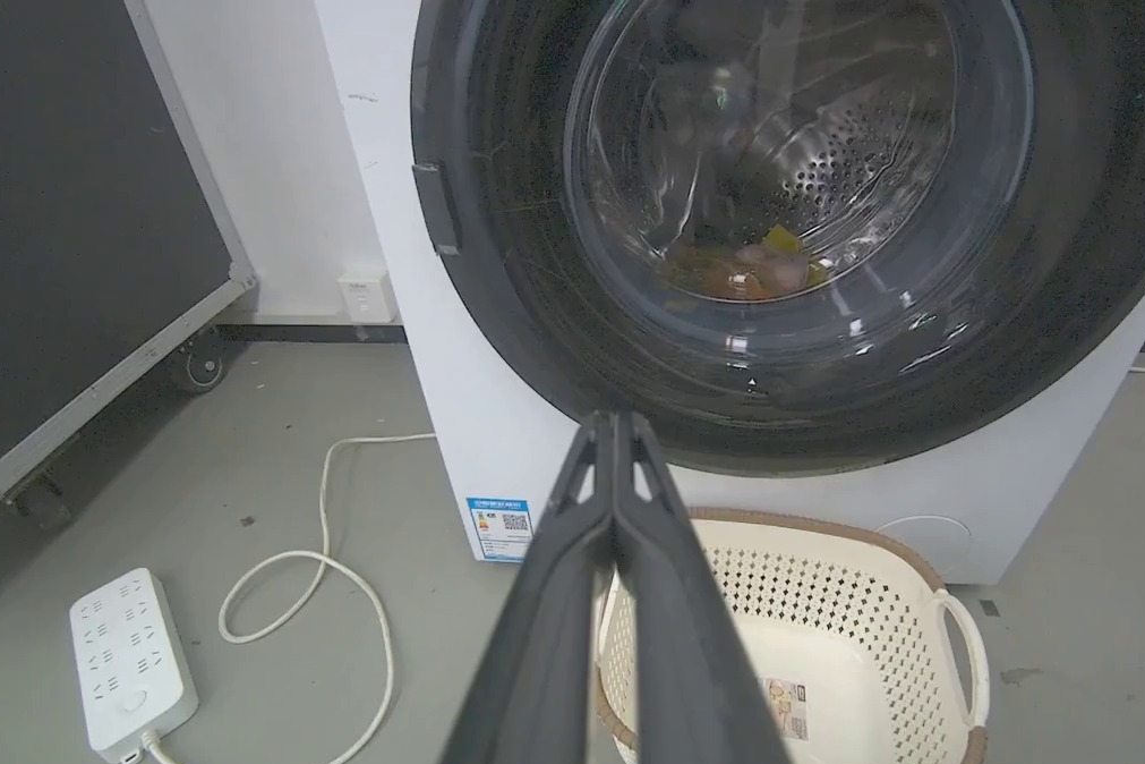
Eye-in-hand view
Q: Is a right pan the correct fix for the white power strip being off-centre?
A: no
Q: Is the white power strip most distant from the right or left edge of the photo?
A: right
